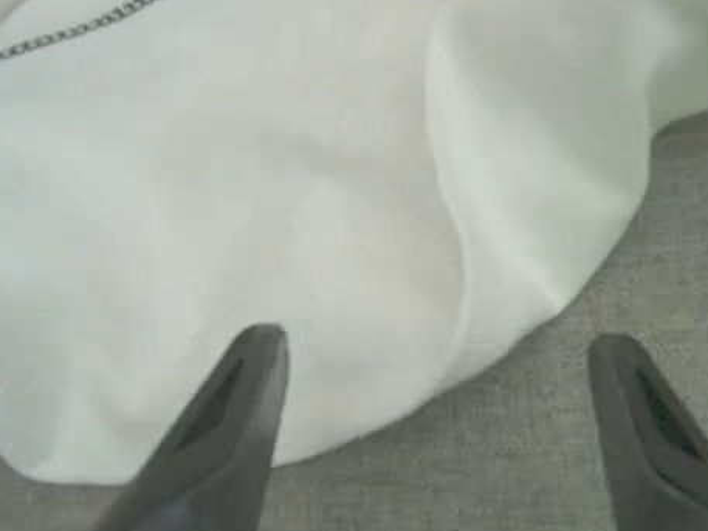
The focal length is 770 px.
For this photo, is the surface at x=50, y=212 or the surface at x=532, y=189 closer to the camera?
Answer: the surface at x=532, y=189
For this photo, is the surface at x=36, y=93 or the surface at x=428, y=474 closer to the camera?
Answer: the surface at x=428, y=474
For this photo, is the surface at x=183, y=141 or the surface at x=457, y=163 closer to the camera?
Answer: the surface at x=457, y=163
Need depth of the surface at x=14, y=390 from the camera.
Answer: 14.2cm
